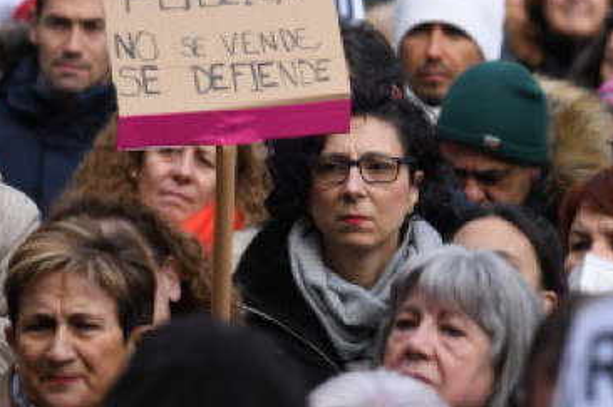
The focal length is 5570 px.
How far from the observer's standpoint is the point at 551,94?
17007 millimetres

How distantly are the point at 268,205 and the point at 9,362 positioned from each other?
1.44 m

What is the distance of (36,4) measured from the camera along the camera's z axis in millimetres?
17615

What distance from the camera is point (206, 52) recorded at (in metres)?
13.2

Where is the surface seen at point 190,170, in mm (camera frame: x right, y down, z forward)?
(-323, -93, 15449)

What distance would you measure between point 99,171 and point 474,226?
79.2 inches

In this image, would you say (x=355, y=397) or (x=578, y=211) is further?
(x=578, y=211)

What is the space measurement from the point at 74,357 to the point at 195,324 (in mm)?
3485

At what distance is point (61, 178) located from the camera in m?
17.1

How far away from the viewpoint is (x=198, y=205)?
1554 centimetres

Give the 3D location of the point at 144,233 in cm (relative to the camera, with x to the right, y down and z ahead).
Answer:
(-38, 7, 1308)

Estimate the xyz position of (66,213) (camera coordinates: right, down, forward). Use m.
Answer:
(-0.56, 0.02, 13.08)

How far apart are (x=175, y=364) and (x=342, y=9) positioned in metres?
10.5

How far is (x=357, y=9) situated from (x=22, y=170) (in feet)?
8.12

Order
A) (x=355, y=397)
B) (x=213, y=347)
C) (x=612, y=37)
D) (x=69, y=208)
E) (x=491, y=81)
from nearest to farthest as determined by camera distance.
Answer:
(x=213, y=347) < (x=355, y=397) < (x=69, y=208) < (x=491, y=81) < (x=612, y=37)

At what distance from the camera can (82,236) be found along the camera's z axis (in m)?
12.6

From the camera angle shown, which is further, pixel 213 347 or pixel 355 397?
pixel 355 397

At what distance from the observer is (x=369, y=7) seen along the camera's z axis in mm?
21807

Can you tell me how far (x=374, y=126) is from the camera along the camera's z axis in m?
14.2

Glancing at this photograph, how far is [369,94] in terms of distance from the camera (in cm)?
1434

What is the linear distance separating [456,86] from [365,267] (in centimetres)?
213

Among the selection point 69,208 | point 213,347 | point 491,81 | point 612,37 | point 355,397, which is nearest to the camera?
point 213,347
